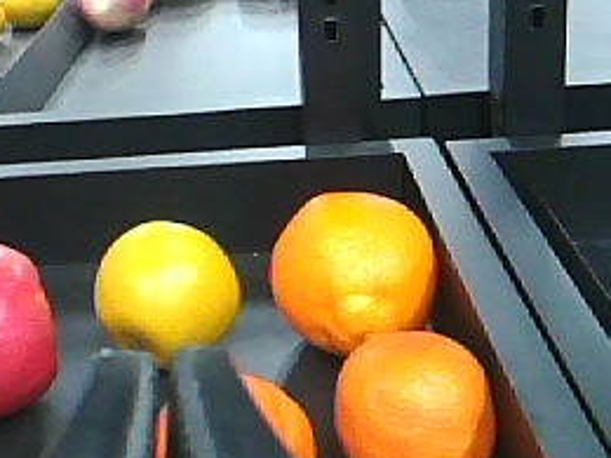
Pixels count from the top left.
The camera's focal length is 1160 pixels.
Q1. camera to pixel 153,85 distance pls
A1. 115.3 centimeters.

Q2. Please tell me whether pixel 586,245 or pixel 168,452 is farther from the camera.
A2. Pixel 586,245.

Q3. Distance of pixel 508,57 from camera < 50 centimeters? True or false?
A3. False.

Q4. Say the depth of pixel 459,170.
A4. 76.3 centimeters.

